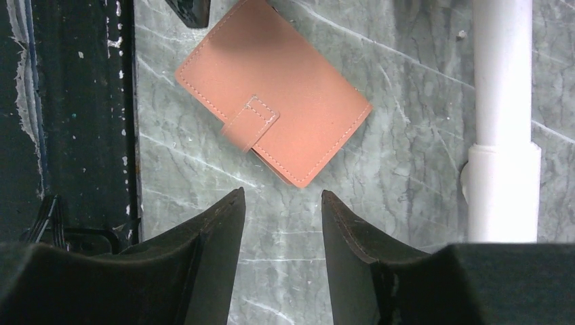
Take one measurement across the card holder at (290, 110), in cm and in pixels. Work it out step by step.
Real span ≈ 10.4 cm
Edges: (208, 33), (334, 154)
Span in the image = √((334 − 208)² + (154 − 33)²) = 175 px
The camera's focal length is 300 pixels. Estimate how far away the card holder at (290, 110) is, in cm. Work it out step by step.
Depth = focal length × real span / span in the image = 300 × 10.4 / 175 = 17.8 cm
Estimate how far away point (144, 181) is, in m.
0.218
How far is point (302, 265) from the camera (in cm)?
22.9
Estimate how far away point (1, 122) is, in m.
0.207
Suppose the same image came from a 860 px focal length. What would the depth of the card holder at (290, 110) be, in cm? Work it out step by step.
Depth = focal length × real span / span in the image = 860 × 10.4 / 175 = 51.1 cm
